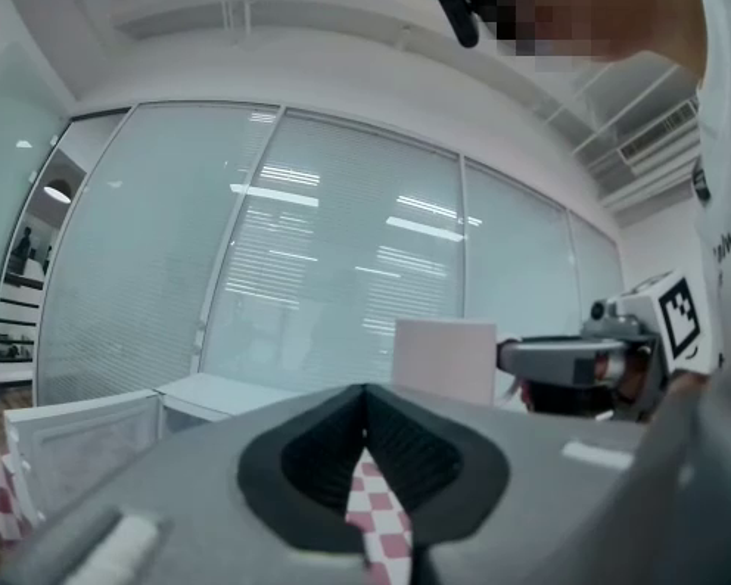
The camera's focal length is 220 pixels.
Q1. Compute the depth of the microwave near (220, 397) in camera coordinates.
A1. 594mm.

Q2. Which of pixel (413, 422) and pixel (460, 205) is at the greater distance from the camera?
A2. Pixel (460, 205).

Q3. How far is pixel (205, 249) from where the picture was taken?
A3. 845mm.

Q4. Measure pixel (205, 257) to the microwave near (220, 397), straight line.
A4. 607mm.

